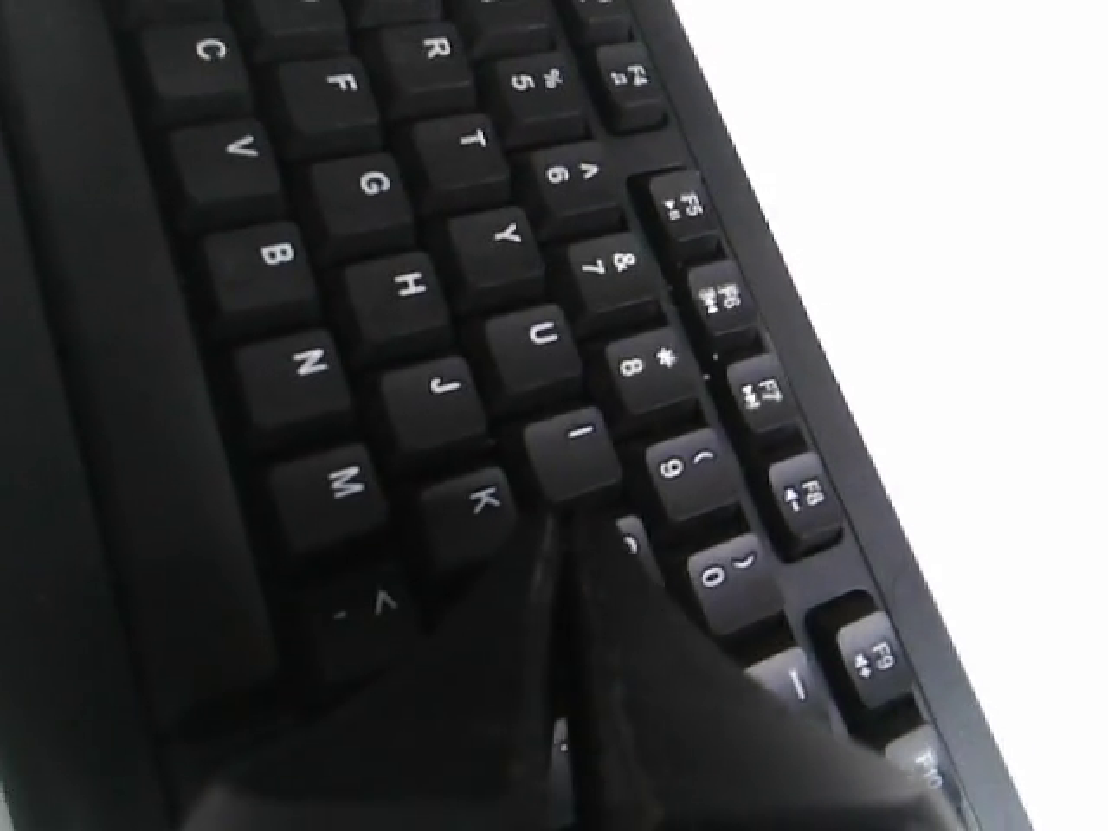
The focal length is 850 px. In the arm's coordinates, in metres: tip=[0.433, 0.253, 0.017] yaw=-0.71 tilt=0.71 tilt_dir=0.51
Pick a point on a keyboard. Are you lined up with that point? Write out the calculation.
Keyboard: at (437, 260)
Where the gripper would land if lowered straight down: (537, 621)
Error right in the picture: about -0.018 m
Error up in the picture: about 0.060 m
Picture right, in the arm's axes = (cos(yaw), sin(yaw)) = (cos(-0.71), sin(-0.71)) = (0.758, -0.652)
Picture up, in the arm's axes = (-sin(yaw), cos(yaw)) = (0.652, 0.758)
Move = error right * picture right + error up * picture up = -0.018 * (0.758, -0.652) + 0.060 * (0.652, 0.758) = (0.025, 0.057) m
New position = tip + move = (0.433, 0.253) + (0.025, 0.057) = (0.458, 0.310) m
Length of the move = sqrt(0.025^2 + 0.057^2) = 0.062 m
Lined up (within 0.02 m)? 0.062 >= 0.02, so no
